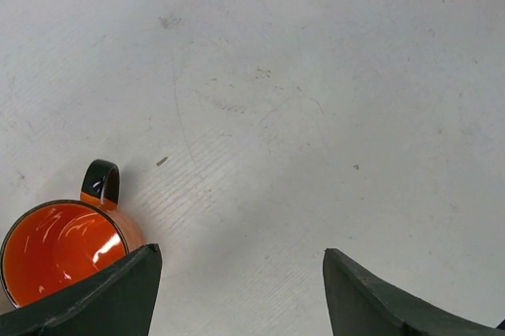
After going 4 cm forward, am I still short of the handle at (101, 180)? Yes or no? Yes.
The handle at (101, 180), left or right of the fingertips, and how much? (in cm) left: 10.6
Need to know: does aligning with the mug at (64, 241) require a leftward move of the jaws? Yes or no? Yes.
